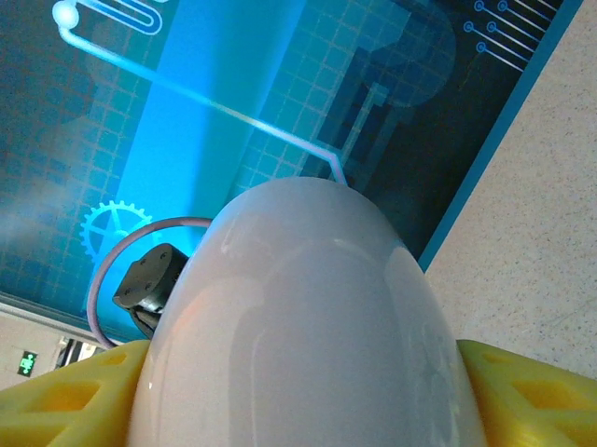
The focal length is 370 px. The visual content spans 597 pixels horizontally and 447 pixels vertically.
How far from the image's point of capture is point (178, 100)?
642mm

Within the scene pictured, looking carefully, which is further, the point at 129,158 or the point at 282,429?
the point at 129,158

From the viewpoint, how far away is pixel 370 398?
65 millimetres

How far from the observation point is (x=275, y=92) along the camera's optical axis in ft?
2.135

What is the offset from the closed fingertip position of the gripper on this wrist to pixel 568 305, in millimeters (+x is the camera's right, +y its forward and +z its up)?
(299, 311, -54)

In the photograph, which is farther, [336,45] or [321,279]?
[336,45]

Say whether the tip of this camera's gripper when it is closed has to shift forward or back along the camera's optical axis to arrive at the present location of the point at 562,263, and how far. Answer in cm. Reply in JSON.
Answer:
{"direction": "forward", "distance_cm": 33.9}

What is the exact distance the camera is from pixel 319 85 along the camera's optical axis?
65.3cm

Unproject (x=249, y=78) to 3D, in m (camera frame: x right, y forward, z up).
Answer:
(-0.089, 0.640, 0.262)

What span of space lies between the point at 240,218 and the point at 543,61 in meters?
0.732

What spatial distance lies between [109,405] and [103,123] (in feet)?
2.280

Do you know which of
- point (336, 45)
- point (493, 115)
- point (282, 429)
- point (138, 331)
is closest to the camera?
point (282, 429)

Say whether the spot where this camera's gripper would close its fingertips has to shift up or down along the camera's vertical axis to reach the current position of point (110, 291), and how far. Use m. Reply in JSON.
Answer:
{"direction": "down", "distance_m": 0.096}

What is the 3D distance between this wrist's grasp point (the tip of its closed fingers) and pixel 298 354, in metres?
0.026

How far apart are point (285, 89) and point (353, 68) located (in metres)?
0.126

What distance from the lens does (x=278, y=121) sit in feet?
2.184

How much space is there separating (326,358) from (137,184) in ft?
2.284

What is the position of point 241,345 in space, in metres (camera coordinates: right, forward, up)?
(-0.011, 0.071, -0.023)

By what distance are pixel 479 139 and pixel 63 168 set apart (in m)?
0.786

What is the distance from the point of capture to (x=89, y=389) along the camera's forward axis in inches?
2.75

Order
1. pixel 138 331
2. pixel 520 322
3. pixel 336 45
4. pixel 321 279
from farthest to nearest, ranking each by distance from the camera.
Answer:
1. pixel 138 331
2. pixel 336 45
3. pixel 520 322
4. pixel 321 279

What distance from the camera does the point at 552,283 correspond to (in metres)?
0.434

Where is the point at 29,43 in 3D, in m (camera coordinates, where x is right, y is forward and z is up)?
(-0.449, 0.601, 0.306)

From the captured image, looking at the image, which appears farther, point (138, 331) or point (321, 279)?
point (138, 331)

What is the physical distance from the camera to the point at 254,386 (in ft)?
0.216

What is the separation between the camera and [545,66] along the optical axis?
605 millimetres

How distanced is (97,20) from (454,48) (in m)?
0.617
